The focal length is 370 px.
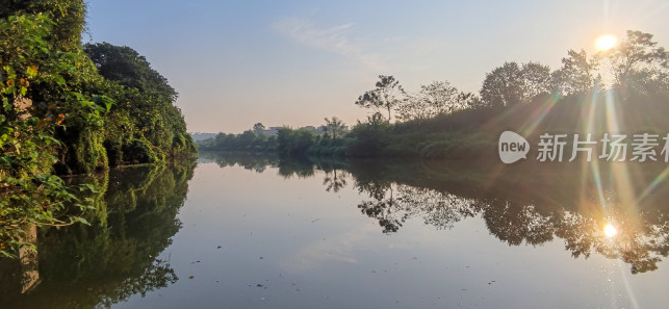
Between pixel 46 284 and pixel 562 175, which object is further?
pixel 562 175

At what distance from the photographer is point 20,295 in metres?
4.16

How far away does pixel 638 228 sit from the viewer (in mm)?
7776

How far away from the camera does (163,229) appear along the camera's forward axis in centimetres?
783

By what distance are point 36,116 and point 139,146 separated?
28.0 m

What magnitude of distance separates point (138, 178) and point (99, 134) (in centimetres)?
372

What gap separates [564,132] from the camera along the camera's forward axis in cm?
2862

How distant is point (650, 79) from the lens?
1376 inches

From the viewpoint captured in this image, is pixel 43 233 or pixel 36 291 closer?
pixel 36 291

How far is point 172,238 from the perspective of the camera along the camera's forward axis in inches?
279

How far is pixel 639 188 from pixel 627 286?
1063 cm

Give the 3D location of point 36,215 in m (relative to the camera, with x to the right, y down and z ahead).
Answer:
(-1.79, 0.37, 2.10)

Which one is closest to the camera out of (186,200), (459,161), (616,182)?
(186,200)

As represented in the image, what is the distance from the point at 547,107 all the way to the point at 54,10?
138 feet

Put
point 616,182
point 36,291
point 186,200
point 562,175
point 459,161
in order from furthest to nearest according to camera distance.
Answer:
point 459,161, point 562,175, point 616,182, point 186,200, point 36,291

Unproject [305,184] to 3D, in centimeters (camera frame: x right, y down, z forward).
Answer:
(-146, 145, 1771)

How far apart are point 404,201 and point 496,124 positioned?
104 feet

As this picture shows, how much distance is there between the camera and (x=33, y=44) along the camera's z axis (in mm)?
1871

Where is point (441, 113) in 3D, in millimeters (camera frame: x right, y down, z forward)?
(13118, -5056, 45976)

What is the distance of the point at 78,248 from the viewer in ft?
20.4

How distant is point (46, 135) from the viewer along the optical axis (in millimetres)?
2029

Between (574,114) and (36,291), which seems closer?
(36,291)

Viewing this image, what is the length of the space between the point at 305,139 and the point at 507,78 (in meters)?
34.6
